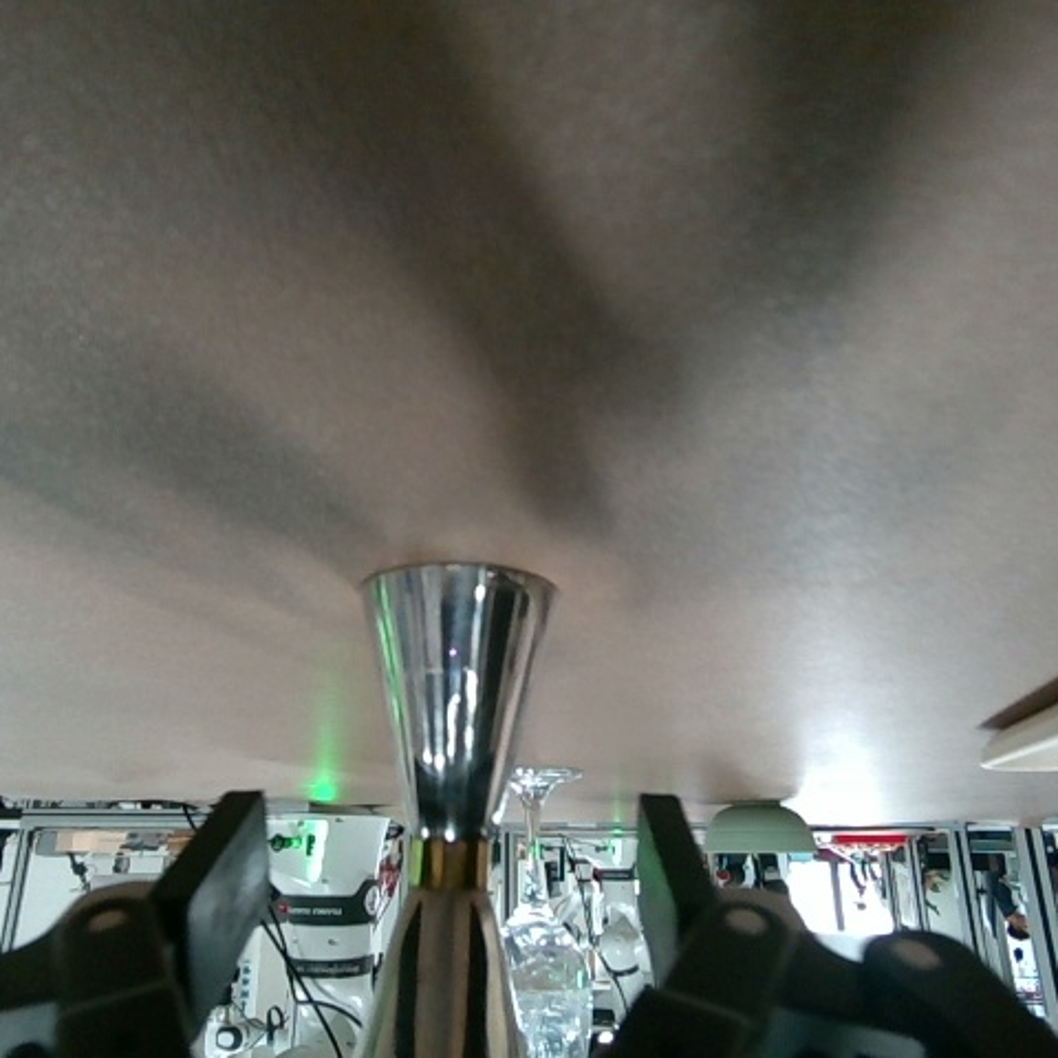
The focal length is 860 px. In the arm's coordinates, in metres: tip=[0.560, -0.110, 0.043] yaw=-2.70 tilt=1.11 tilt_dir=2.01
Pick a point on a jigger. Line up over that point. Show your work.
Jigger: at (459, 627)
Going straight down, the gripper lands at: (451, 606)
Offset right in the picture: about 0.003 m
Offset up in the picture: about 0.022 m (measured parallel to the ground, though from here the point appears below the landing spot)
Picture right, in the arm's axes = (cos(yaw), sin(yaw)) = (cos(-2.70), sin(-2.70)) = (-0.904, -0.427)
Picture up, in the arm's axes = (-sin(yaw), cos(yaw)) = (0.427, -0.904)
Move = offset right * picture right + offset up * picture up = 0.003 * (-0.904, -0.427) + 0.022 * (0.427, -0.904) = (0.007, -0.021) m
Goal = tip + move = (0.560, -0.110) + (0.007, -0.021) = (0.567, -0.131) m
Length of the move = sqrt(0.007^2 + (-0.021)^2) = 0.022 m
Lined up already (within 0.02 m)? 0.022 >= 0.02, so no
